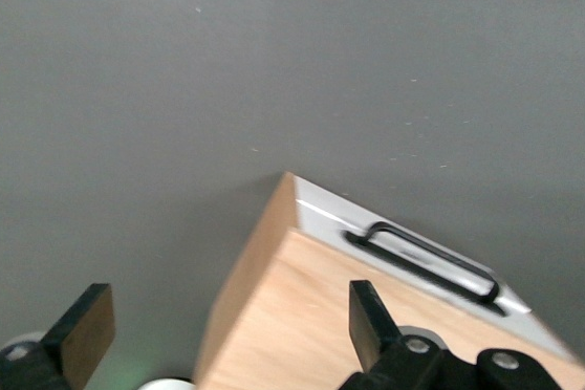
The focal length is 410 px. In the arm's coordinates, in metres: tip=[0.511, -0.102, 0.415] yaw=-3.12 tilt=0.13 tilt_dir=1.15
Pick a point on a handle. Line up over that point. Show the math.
Handle: at (363, 241)
Going straight down, the gripper lands at: (267, 137)
Error right in the image ~ 0.108 m
Error up in the image ~ -0.089 m
Image right, in the arm's axes = (cos(yaw), sin(yaw)) = (cos(-3.12), sin(-3.12)) = (-1.000, -0.022)
Image up, in the arm's axes = (-sin(yaw), cos(yaw)) = (0.022, -1.000)
Move = error right * image right + error up * image up = 0.108 * (-1.000, -0.022) + (-0.089) * (0.022, -1.000) = (-0.110, 0.087) m
Goal = tip + move = (0.511, -0.102) + (-0.110, 0.087) = (0.401, -0.015) m
Distance to move = sqrt((-0.110)**2 + 0.087**2) = 0.140 m
Already lined up (within 0.02 m)? 0.140 >= 0.02, so no
